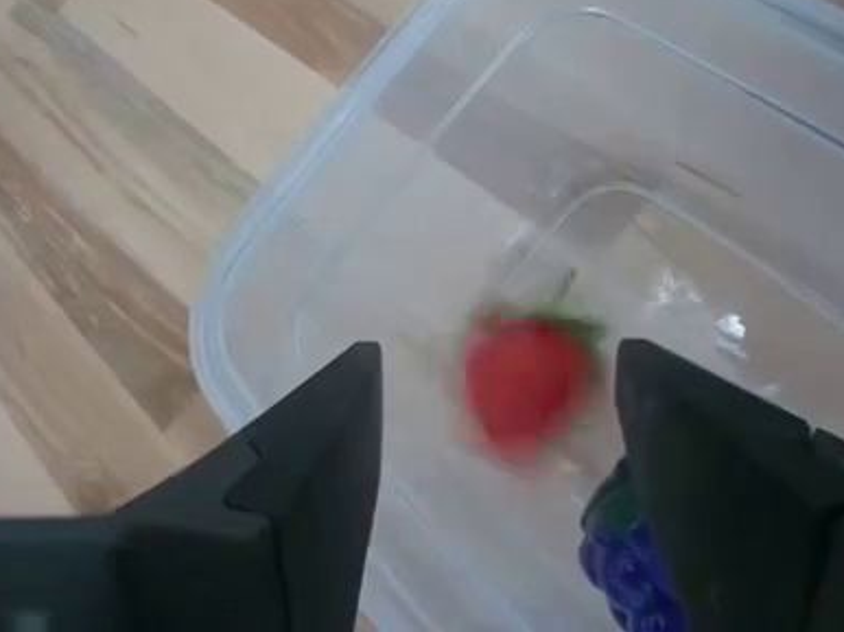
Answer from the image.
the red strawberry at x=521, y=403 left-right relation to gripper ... Right.
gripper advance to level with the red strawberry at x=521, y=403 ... 2.8 in.
